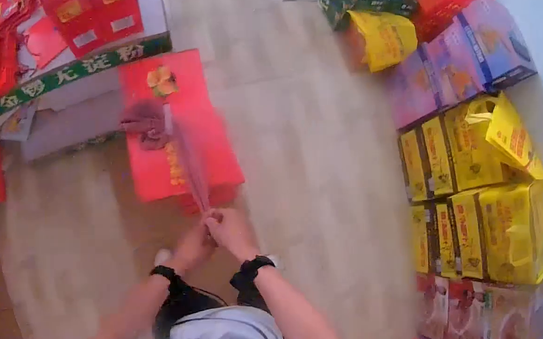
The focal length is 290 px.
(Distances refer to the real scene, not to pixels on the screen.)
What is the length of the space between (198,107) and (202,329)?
56.1 centimetres

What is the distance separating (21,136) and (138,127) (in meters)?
1.14

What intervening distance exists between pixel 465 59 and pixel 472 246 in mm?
958

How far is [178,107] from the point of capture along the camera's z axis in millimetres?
735

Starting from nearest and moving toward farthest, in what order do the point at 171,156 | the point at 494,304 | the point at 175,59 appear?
1. the point at 171,156
2. the point at 175,59
3. the point at 494,304

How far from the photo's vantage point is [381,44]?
156.3cm

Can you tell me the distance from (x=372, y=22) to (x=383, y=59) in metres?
0.26

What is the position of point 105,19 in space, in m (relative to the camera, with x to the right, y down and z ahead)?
(-0.416, -0.403, 0.582)

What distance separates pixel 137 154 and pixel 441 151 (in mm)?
1531

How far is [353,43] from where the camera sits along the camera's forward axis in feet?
5.54

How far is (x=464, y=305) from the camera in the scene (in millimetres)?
1285

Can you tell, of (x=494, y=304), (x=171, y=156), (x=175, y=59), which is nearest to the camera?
(x=171, y=156)

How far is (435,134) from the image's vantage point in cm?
149.0

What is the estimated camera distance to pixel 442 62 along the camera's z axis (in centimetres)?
133.0

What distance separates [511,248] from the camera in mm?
910

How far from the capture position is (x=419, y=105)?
155.8cm

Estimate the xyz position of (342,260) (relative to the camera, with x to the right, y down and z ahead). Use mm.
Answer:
(448, 558, 1684)

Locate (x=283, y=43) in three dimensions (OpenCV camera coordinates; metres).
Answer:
(0.099, -0.907, 1.933)

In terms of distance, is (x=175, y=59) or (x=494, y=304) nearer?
(x=175, y=59)

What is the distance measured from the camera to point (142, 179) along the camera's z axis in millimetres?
685

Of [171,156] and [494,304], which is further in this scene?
[494,304]

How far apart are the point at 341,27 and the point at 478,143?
1.12 m
